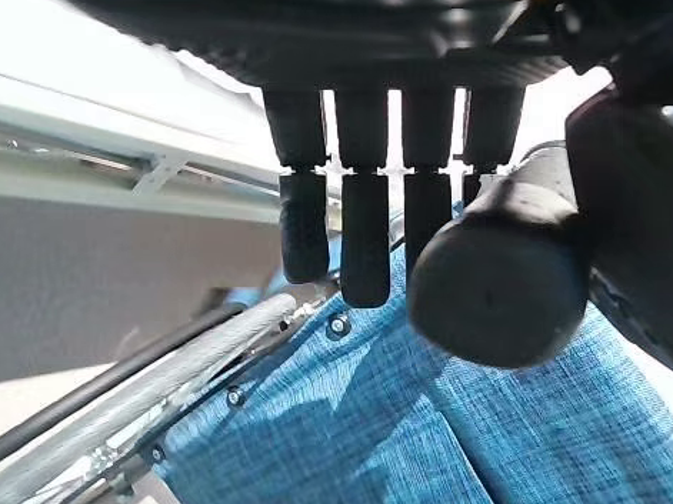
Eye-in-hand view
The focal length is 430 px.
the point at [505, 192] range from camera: 8 cm.
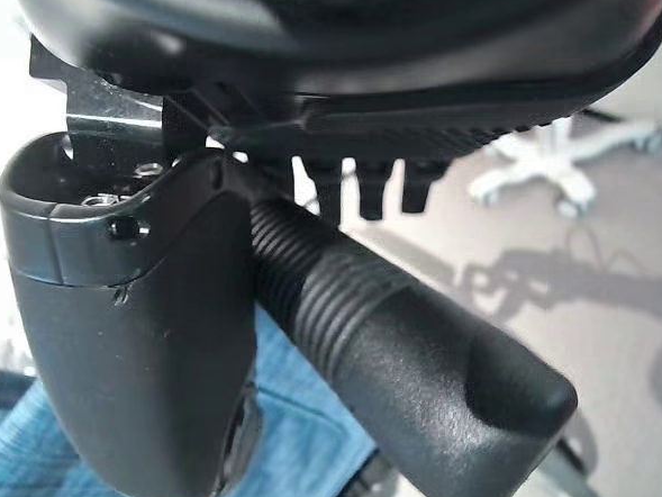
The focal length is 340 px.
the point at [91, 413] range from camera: 7 cm.
